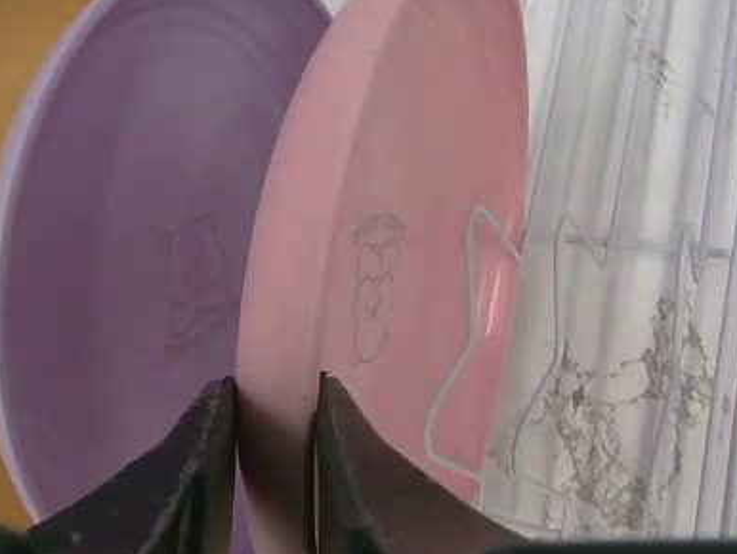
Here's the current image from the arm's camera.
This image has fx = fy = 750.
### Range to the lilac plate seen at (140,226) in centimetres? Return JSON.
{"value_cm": 21}

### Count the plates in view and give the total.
two plates

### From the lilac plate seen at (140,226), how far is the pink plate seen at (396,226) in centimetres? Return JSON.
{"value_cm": 7}

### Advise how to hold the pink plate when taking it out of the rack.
grip its rim firmly and lift it straight out

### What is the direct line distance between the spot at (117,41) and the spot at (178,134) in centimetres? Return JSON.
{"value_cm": 4}

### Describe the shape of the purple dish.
It is round, with a raised rim.

